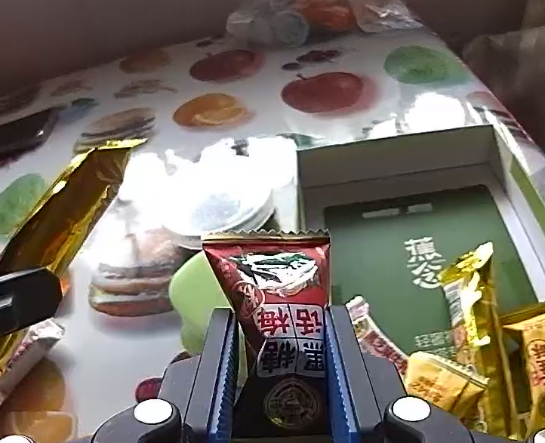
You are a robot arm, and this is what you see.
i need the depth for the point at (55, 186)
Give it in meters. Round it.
0.16
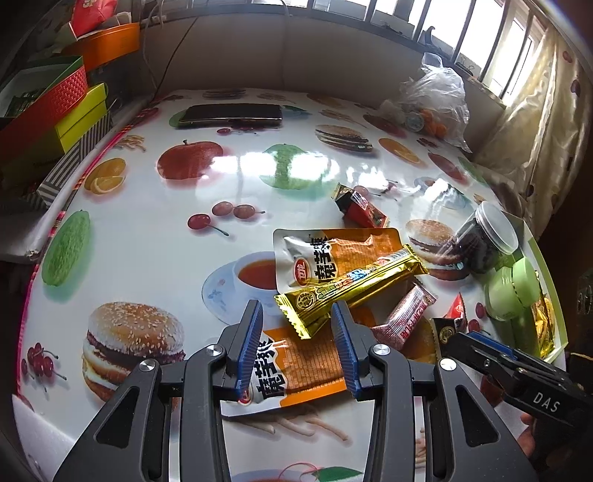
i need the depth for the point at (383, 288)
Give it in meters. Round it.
0.16
